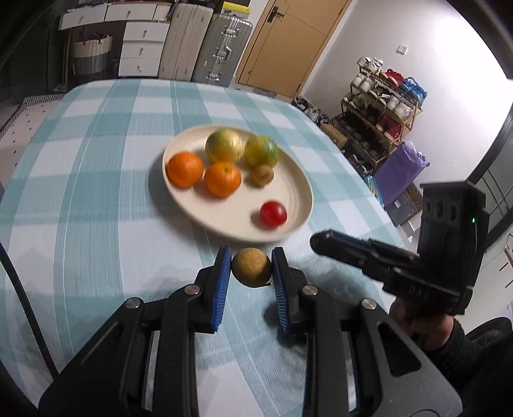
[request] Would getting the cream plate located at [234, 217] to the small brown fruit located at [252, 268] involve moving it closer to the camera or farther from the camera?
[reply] Closer.
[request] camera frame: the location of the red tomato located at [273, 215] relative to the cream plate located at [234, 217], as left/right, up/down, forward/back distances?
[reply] Right by 43 millimeters, then up by 4 millimeters, then back by 5 millimeters.
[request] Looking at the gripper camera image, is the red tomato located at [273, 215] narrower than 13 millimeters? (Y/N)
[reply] N.
